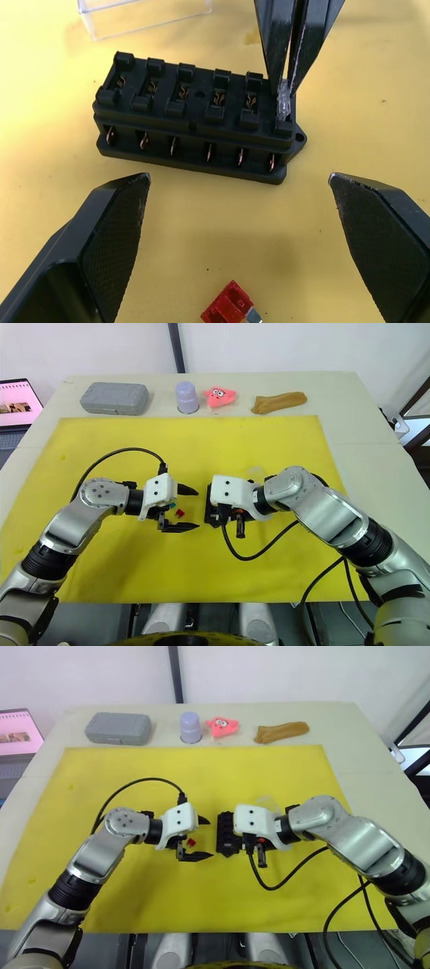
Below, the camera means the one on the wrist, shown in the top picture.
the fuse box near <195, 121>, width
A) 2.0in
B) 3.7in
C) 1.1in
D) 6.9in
A) 2.0in
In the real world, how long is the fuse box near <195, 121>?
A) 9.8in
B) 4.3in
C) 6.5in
B) 4.3in
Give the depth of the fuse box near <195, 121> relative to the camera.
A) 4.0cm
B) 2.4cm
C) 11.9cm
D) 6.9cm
C) 11.9cm
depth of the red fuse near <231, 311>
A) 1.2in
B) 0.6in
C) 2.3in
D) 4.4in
D) 4.4in
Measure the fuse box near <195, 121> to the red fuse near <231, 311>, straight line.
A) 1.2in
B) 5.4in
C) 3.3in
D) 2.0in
C) 3.3in
